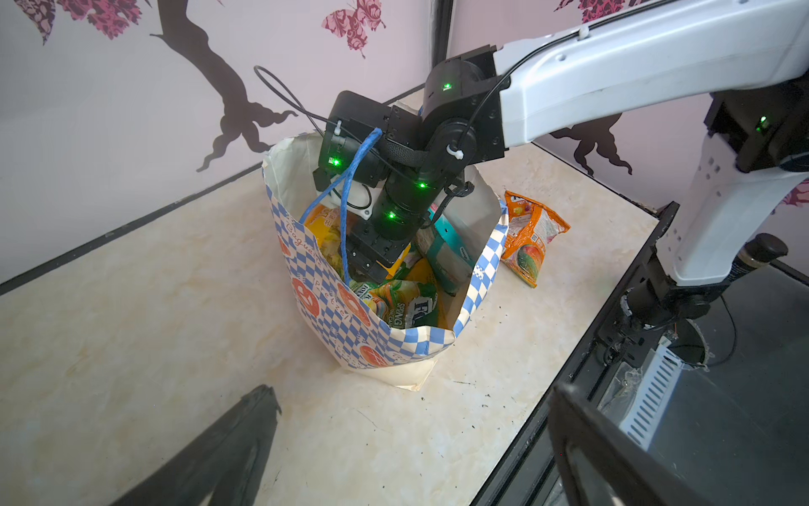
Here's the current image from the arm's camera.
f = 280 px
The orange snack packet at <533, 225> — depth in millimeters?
507 mm.
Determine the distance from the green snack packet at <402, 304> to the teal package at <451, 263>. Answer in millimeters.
93 mm.
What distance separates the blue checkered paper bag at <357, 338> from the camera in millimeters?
290 mm.
